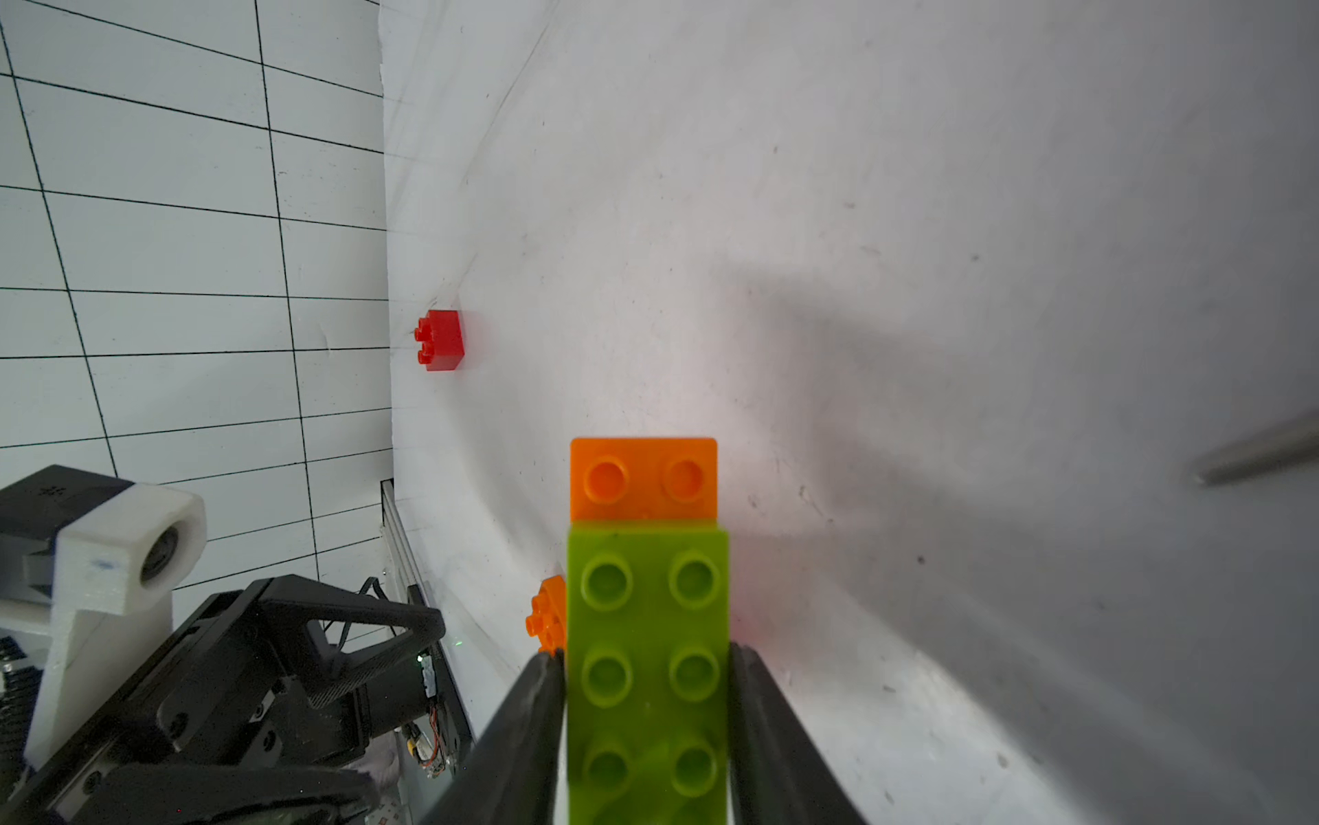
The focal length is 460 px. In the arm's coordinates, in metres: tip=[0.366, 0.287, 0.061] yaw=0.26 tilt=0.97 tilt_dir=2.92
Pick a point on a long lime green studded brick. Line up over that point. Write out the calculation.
Long lime green studded brick: at (649, 678)
Where the gripper would land: (646, 676)
Offset right in the picture ~ 0.007 m
Offset up in the picture ~ 0.005 m
Picture right, in the arm's axes = (cos(yaw), sin(yaw)) = (cos(0.26), sin(0.26)) = (0.966, 0.257)
Picture up, in the arm's axes = (-sin(yaw), cos(yaw)) = (-0.257, 0.966)
Move = offset right * picture right + offset up * picture up = 0.007 * (0.966, 0.257) + 0.005 * (-0.257, 0.966) = (0.005, 0.007) m
Goal = tip + move = (0.366, 0.287) + (0.005, 0.007) = (0.371, 0.294) m
Length of the move = sqrt(0.005**2 + 0.007**2) = 0.009 m
Lined up before moving (within 0.02 m)? 0.009 < 0.02, so yes
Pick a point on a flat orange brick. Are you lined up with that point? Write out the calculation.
Flat orange brick: at (641, 478)
Where the gripper would land: (646, 676)
Offset right in the picture ~ -0.002 m
Offset up in the picture ~ 0.039 m
Picture right, in the arm's axes = (cos(yaw), sin(yaw)) = (cos(0.26), sin(0.26)) = (0.966, 0.257)
Picture up, in the arm's axes = (-sin(yaw), cos(yaw)) = (-0.257, 0.966)
Move = offset right * picture right + offset up * picture up = -0.002 * (0.966, 0.257) + 0.039 * (-0.257, 0.966) = (-0.012, 0.037) m
Goal = tip + move = (0.366, 0.287) + (-0.012, 0.037) = (0.354, 0.324) m
Length of the move = sqrt((-0.012)**2 + 0.037**2) = 0.039 m
Lined up (within 0.02 m)? 0.039 >= 0.02, so no
